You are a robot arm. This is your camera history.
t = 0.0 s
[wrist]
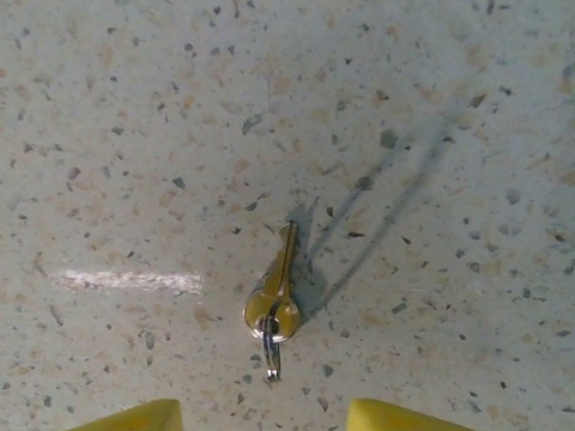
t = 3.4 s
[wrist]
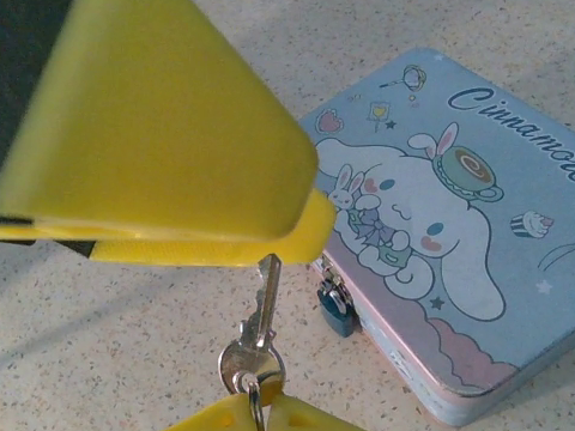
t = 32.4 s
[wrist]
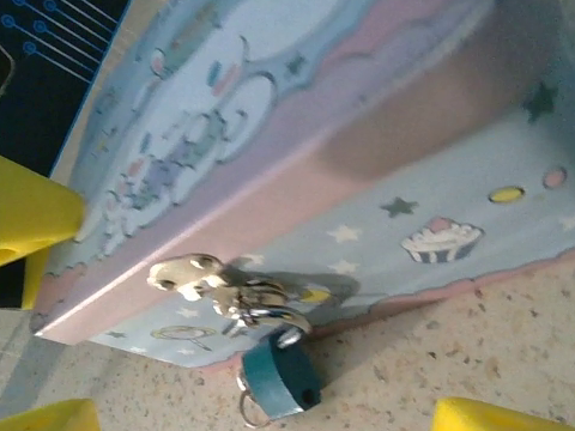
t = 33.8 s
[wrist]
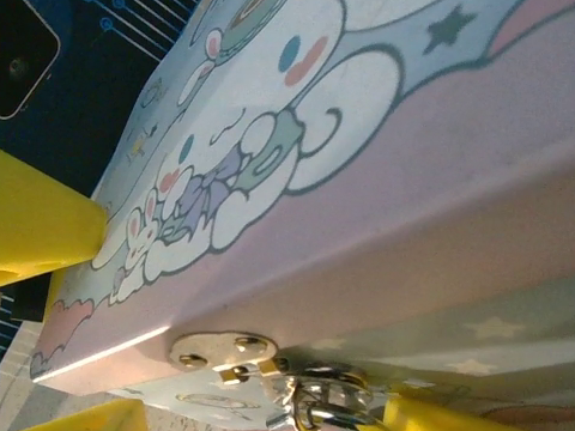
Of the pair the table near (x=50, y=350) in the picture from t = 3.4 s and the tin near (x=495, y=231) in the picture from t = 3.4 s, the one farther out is the table.
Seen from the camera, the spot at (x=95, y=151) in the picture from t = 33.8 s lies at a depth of 28 inches.
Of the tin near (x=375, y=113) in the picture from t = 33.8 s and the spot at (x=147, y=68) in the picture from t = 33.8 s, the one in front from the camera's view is the tin near (x=375, y=113) in the picture from t = 33.8 s.
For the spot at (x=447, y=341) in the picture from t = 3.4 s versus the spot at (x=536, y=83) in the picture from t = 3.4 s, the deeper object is the spot at (x=536, y=83) in the picture from t = 3.4 s.
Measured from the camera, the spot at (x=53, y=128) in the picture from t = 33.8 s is 27 inches away.
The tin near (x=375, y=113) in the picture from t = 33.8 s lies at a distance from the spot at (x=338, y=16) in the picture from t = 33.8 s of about 1 inch.
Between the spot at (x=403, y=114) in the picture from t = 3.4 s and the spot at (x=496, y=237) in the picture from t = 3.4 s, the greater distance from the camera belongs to the spot at (x=403, y=114) in the picture from t = 3.4 s.
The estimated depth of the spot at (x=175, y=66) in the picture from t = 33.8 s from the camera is 6 inches.
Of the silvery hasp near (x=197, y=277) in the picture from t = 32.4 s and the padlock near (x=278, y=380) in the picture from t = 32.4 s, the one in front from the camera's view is the silvery hasp.
